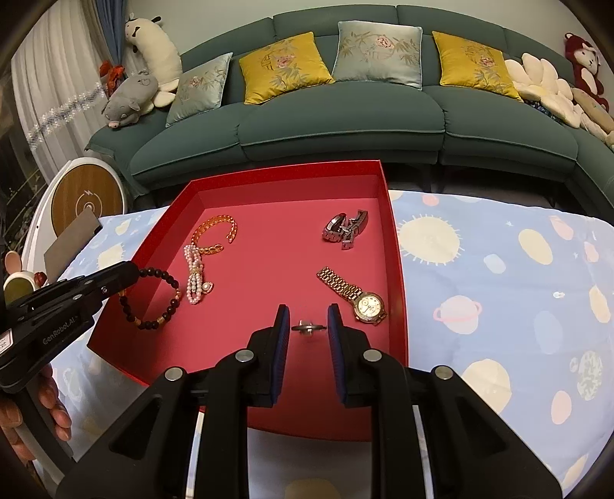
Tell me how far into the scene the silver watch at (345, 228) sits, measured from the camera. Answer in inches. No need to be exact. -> Depth: 9in.
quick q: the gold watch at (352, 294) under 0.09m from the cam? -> nope
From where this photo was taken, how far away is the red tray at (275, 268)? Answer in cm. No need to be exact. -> Around 22cm.
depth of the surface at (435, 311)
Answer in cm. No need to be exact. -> It's 15cm away.
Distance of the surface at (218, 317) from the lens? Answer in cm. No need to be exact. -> The camera is 19cm from the surface at (218, 317).
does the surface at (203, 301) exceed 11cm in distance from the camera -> yep
